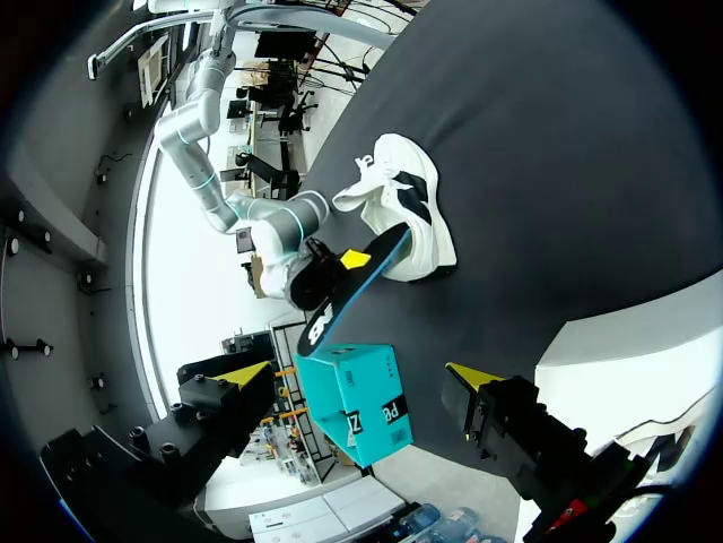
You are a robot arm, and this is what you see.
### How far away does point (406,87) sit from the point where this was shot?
1.2 ft.

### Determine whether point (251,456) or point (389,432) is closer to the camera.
Point (389,432).

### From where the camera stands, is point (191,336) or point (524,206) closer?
Point (524,206).

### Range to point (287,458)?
8.6 ft.

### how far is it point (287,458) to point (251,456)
1.8 ft.

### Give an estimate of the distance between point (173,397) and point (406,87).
12.3 ft.

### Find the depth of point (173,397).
7.1 ft.

